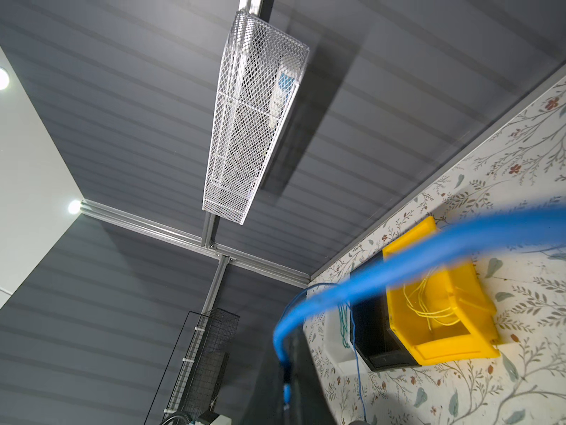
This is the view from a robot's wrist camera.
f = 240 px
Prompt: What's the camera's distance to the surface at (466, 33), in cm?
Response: 34.0 cm

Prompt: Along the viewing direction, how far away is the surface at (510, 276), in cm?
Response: 31.3 cm

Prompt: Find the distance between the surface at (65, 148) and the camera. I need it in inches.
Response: 28.1 in

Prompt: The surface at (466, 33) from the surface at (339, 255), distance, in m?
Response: 0.631 m

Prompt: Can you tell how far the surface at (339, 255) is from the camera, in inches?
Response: 32.7 in

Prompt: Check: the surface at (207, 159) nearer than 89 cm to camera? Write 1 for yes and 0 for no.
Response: 1

